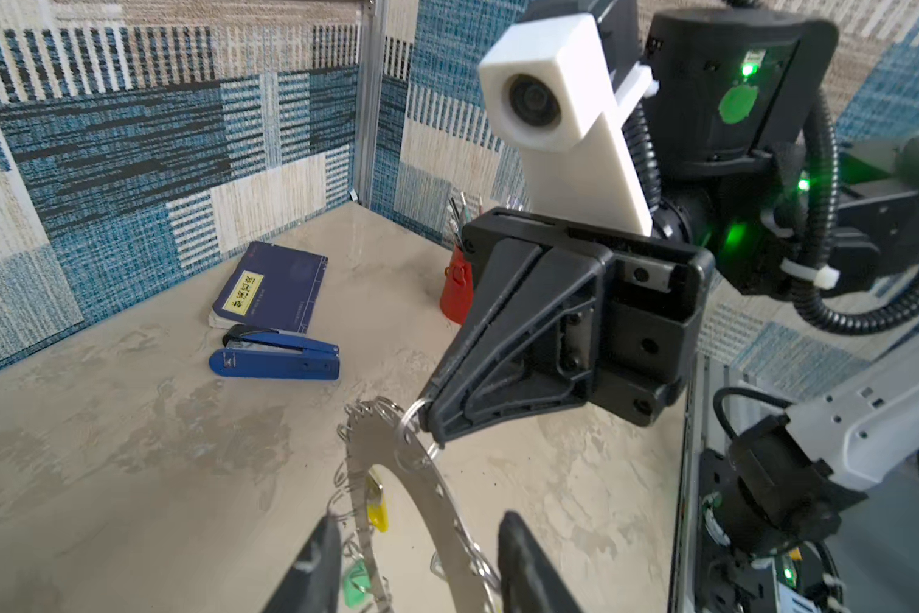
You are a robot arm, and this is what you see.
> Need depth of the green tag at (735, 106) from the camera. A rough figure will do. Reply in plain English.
Somewhere near 0.18 m.
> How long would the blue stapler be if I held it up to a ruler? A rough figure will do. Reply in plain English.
About 0.14 m, I think.
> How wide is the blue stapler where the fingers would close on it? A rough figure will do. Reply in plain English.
Somewhere near 0.06 m.
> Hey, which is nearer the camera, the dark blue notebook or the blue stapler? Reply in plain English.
The blue stapler, I think.
